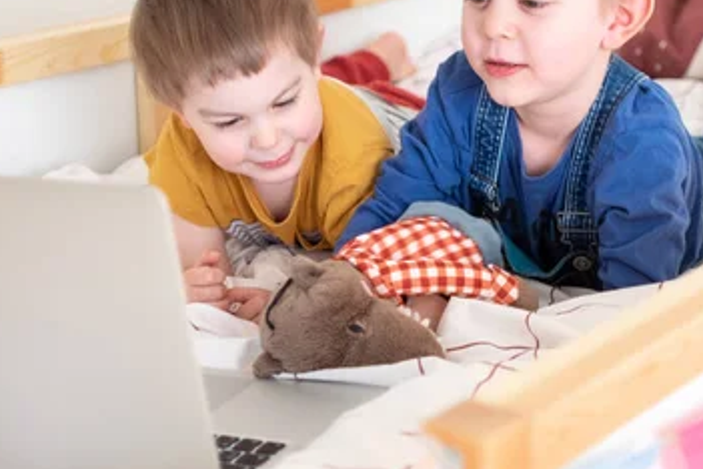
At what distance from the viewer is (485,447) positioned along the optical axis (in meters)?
0.50

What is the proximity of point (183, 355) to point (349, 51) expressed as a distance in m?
1.34

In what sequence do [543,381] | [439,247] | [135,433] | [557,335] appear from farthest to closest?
[439,247] → [557,335] → [135,433] → [543,381]

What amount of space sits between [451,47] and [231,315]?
3.23ft

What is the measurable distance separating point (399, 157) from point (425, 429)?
82 cm

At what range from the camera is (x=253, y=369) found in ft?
3.27

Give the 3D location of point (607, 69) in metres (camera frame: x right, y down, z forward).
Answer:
(0.25, -0.16, 1.27)

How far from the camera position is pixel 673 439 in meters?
0.65

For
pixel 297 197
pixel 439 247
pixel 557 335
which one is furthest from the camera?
pixel 297 197

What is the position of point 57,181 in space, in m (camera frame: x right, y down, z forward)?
(-0.14, -0.03, 0.65)

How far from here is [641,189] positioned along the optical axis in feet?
3.82

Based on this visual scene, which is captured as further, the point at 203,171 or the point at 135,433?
the point at 203,171

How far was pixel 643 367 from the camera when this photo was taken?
0.59 meters

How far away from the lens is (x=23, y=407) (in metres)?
0.72

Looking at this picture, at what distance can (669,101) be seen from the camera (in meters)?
1.26

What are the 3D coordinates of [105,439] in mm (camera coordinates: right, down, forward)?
(-131, 109, 701)

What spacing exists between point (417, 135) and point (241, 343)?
372 millimetres

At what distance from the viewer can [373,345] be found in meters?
0.93

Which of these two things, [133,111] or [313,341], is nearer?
[313,341]

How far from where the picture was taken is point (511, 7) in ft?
3.86

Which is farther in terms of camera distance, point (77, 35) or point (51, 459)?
point (77, 35)

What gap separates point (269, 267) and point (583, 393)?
0.78 meters

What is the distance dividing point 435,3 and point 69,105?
759mm
